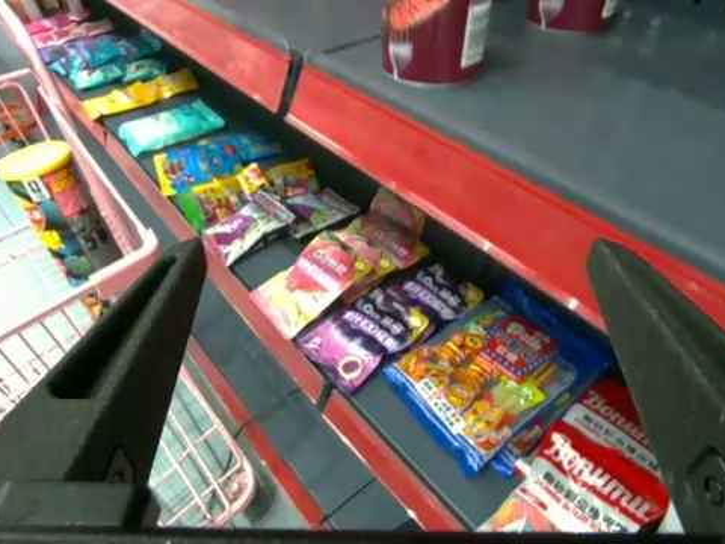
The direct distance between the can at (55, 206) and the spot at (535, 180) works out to 0.458 meters.
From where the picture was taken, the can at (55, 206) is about 0.488 meters away.
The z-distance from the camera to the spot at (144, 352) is 0.092 meters.
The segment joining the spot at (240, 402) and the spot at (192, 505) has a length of 0.219 meters.
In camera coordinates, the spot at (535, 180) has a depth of 0.243 meters.
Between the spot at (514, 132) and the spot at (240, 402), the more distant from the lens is the spot at (240, 402).
